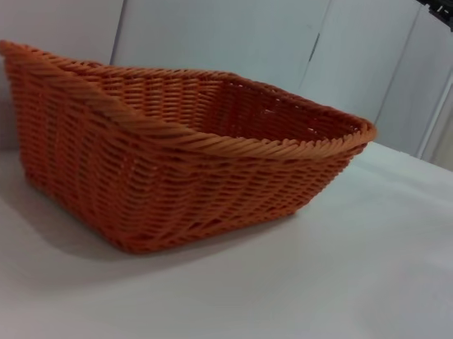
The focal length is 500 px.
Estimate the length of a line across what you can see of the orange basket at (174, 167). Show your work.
Physical size ≈ 27.4 cm
Opposite edges: (19, 139), (327, 184)
Size in the image = √((327 − 19)² + (184 − 139)²) = 311 px
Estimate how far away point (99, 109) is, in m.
0.301
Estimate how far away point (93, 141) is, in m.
0.320
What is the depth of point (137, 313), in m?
0.288
